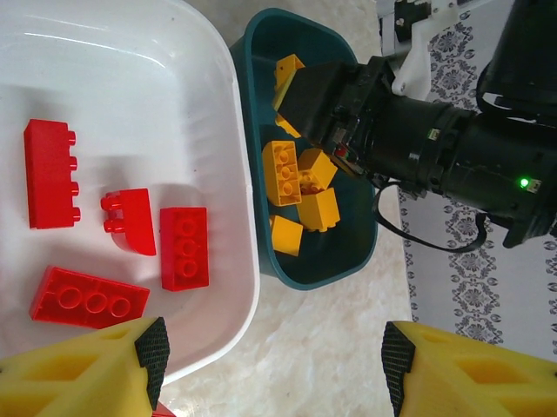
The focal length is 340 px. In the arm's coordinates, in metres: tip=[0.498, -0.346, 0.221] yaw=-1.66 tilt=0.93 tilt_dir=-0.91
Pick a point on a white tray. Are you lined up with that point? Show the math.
White tray: pixel (137, 74)
Going straight down, the gripper lands at: (84, 288)
Gap right in the image ≈ 0.031 m
Gap up in the image ≈ 0.161 m
Image right, in the arm's axes = (cos(yaw), sin(yaw)) = (cos(-1.66), sin(-1.66)) = (-0.089, -0.996)
Image up, in the arm's axes = (-sin(yaw), cos(yaw)) = (0.996, -0.089)
Move = gap right × image right + gap up × image up = 0.031 × (-0.089, -0.996) + 0.161 × (0.996, -0.089) = (0.158, -0.045) m
New position = tip + move = (0.498, -0.346) + (0.158, -0.045) = (0.656, -0.391) m
Length of the move = √(0.158² + (-0.045)²) = 0.164 m
Lined up (within 0.02 m)? 0.164 ≥ 0.02, so no
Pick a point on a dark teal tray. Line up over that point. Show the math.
Dark teal tray: pixel (277, 34)
Going straight down, the gripper lands at: (84, 288)
Gap right in the image ≈ 0.141 m
Gap up in the image ≈ 0.227 m
Image right, in the arm's axes = (cos(yaw), sin(yaw)) = (cos(-1.66), sin(-1.66)) = (-0.089, -0.996)
Image up, in the arm's axes = (-sin(yaw), cos(yaw)) = (0.996, -0.089)
Move = gap right × image right + gap up × image up = 0.141 × (-0.089, -0.996) + 0.227 × (0.996, -0.089) = (0.214, -0.161) m
New position = tip + move = (0.498, -0.346) + (0.214, -0.161) = (0.712, -0.507) m
Length of the move = √(0.214² + (-0.161)²) = 0.268 m
Lined up before the move (within 0.02 m)? 0.268 ≥ 0.02, so no
